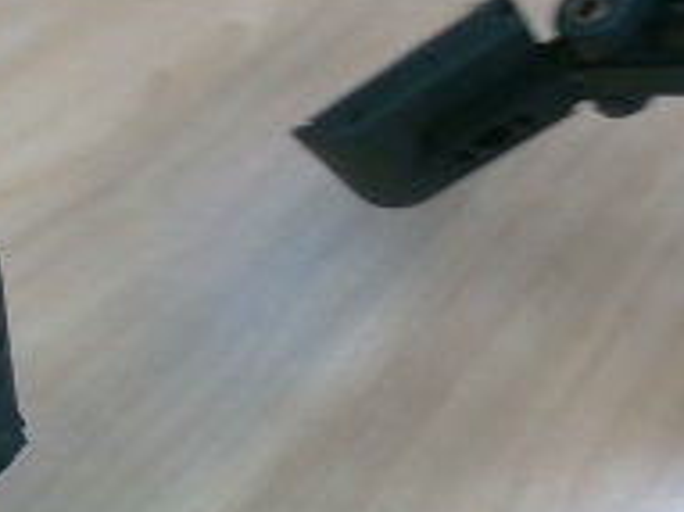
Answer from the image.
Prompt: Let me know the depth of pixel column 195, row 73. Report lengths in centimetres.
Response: about 31.6cm

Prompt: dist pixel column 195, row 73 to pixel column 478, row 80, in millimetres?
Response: about 214mm

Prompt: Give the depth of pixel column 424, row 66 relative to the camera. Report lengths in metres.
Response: about 0.124m

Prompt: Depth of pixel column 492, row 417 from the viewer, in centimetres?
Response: about 24.9cm

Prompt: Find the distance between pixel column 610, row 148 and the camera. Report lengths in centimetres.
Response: about 31.9cm

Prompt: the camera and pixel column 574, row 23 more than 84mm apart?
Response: yes

